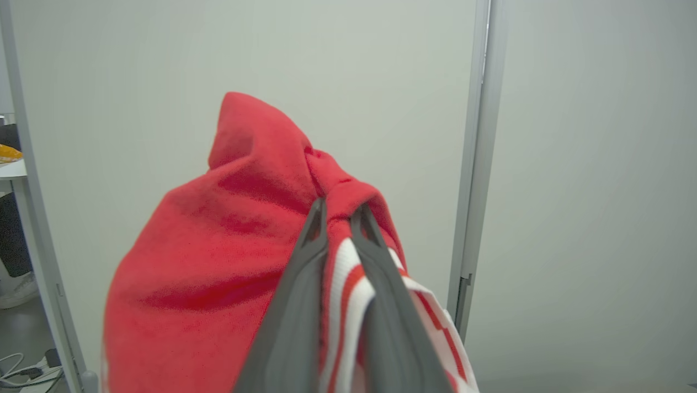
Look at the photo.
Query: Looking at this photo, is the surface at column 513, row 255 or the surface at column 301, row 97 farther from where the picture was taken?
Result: The surface at column 513, row 255
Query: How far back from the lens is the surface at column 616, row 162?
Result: 25.2 in
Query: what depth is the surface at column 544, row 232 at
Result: 26.7 in
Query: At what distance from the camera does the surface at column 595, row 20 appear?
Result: 21.9 in
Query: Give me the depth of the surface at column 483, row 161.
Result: 24.6 in
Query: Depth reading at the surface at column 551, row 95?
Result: 23.3 in
